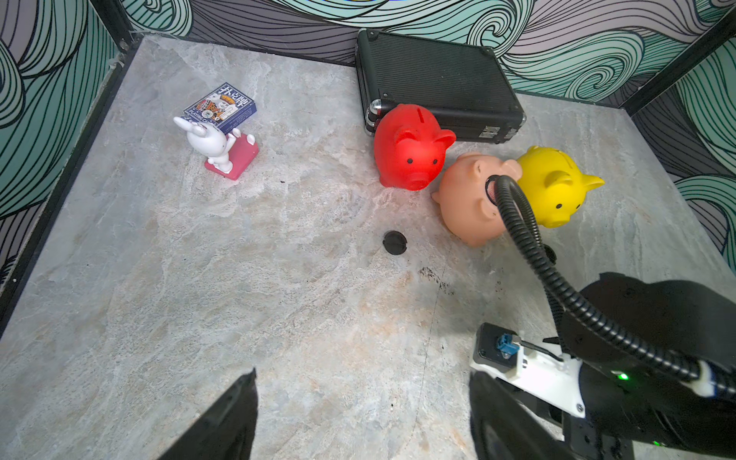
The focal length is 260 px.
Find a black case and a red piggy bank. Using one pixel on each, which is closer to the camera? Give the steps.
Black case: pixel (448, 77), depth ≈ 45.8 cm
Red piggy bank: pixel (410, 144), depth ≈ 35.1 cm
Compare the depths: 35.1 < 45.8
Answer: red piggy bank
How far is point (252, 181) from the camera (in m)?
0.38
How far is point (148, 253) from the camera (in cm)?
32.1
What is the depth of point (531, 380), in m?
0.22
